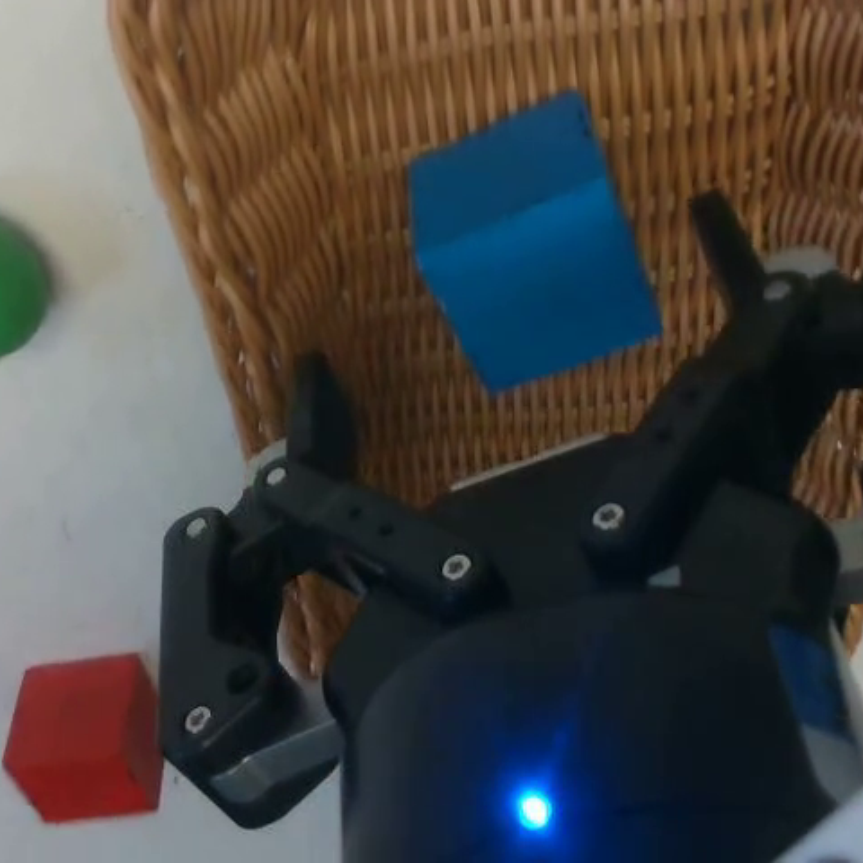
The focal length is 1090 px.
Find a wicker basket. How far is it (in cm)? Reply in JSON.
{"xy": [286, 112], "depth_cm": 28.8}
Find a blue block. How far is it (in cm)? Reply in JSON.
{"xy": [522, 232], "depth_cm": 26.2}
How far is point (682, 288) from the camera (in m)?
0.338
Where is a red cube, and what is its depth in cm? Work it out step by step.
Location: (81, 754)
Edges: (72, 662), (89, 816)
Apparent size = sqrt((89 - 72)**2 + (816 - 662)**2) = 155 px
Actual size ~ 6.4 cm
Distance = focal length * actual size / apparent size = 1090 * 6.4 / 155 = 45.0 cm
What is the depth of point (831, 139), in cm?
29.2
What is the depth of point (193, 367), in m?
0.371
